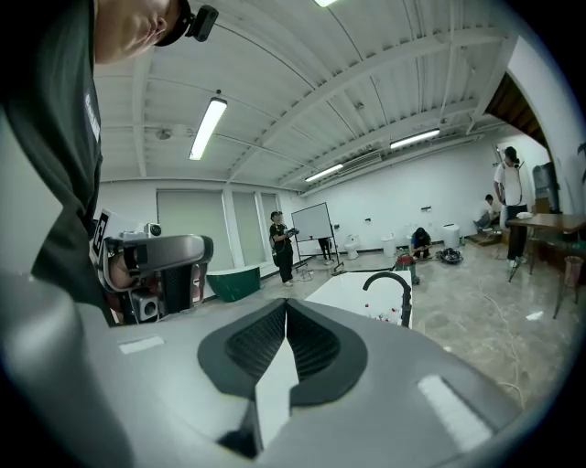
- is the spout located at x=406, y=293 behind the surface at x=389, y=215 depth-wise
(Y/N)
- N
- distance from camera to the surface at x=330, y=177? A rough figure will do.
- I'd estimate 4.6 m.
- The surface at x=255, y=131 nearer to the lens than the surface at x=296, y=155? (Y/N)
- Y
